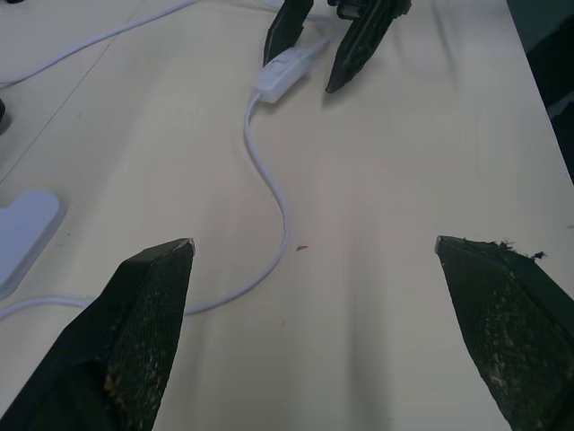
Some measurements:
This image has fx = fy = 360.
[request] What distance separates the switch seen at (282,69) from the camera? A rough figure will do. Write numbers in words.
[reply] Two hundred seventy-one millimetres
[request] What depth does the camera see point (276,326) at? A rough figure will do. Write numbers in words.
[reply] One hundred eighty-seven millimetres
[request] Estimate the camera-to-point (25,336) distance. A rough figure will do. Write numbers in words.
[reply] One hundred ninety-six millimetres
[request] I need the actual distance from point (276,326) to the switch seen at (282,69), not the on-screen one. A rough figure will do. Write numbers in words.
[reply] One hundred ninety-one millimetres
